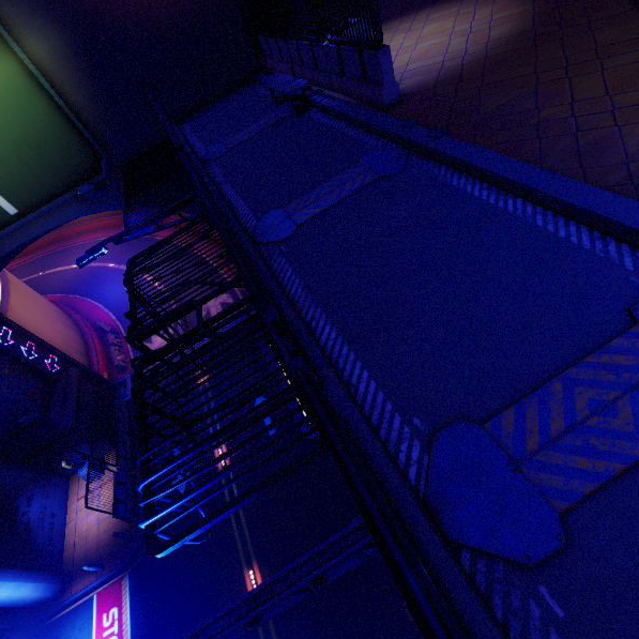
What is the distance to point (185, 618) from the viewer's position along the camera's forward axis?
561 inches

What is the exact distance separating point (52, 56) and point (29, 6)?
110cm

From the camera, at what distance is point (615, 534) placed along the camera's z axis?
224 centimetres

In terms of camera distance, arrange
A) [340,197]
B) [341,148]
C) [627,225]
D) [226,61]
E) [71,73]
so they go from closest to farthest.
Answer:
[627,225], [340,197], [341,148], [71,73], [226,61]

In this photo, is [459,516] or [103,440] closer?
[459,516]

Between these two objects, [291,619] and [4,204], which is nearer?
[4,204]

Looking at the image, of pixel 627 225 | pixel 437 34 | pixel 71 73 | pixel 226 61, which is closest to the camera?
pixel 627 225

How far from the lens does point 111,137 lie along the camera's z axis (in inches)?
490

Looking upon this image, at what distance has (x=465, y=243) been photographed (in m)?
4.34

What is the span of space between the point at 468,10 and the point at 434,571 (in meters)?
12.8

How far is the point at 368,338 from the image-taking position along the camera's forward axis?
3918 mm

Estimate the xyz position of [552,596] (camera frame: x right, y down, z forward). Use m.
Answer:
(1.51, 1.79, 2.16)

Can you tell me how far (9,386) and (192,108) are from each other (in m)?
16.1

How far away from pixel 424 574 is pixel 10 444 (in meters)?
24.3

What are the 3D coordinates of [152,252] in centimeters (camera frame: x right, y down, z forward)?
(-354, -143, 734)

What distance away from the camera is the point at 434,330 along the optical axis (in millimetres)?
3700

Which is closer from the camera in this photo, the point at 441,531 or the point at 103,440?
the point at 441,531

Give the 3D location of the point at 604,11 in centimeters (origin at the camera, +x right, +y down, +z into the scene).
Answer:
(552, -596, 677)

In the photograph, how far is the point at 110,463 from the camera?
60.7 ft

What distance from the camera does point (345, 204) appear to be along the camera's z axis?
19.0 ft

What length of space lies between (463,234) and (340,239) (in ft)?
5.72

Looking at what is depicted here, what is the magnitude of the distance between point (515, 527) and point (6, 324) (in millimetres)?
25111

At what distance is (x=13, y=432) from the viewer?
17917 millimetres
